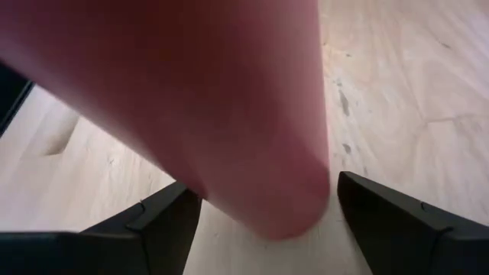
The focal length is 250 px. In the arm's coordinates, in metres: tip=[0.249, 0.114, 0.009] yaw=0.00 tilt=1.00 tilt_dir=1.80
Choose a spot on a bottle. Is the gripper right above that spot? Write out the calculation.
Bottle: pixel (221, 107)
Where the gripper would land: (278, 194)
Gap right in the image: about 0.008 m, after correcting for the viewing angle (in raw pixels, the point is left of the landing spot)
Gap up in the image: about -0.015 m, after correcting for the viewing angle (in raw pixels, the point is above the landing spot)
Image right, in the arm's axes = (cos(yaw), sin(yaw)) = (cos(0.00), sin(0.00)) = (1.000, 0.000)
Image up, in the arm's axes = (-sin(yaw), cos(yaw)) = (0.000, 1.000)
Move = gap right * image right + gap up * image up = 0.008 * (1.000, 0.000) + (-0.015) * (0.000, 1.000) = (0.008, -0.015) m
Goal = tip + move = (0.249, 0.114) + (0.008, -0.015) = (0.257, 0.099) m
Distance to move = sqrt(0.008^2 + (-0.015)^2) = 0.017 m
Lined up (within 0.02 m)? 0.017 < 0.02, so yes
